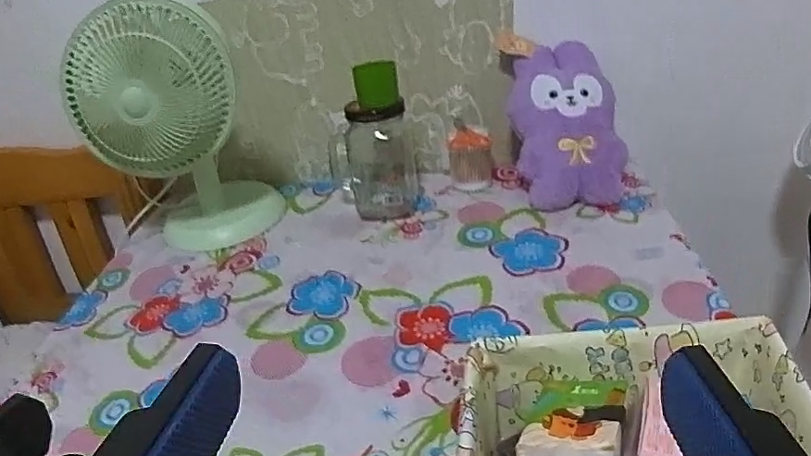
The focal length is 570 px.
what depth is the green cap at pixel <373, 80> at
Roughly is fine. 63 cm
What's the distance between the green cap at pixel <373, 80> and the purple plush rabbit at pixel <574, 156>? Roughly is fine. 25 cm
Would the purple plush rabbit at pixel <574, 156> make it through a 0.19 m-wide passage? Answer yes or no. Yes
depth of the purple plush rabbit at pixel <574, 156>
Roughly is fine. 66 cm
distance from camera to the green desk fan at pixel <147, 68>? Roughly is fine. 52 cm
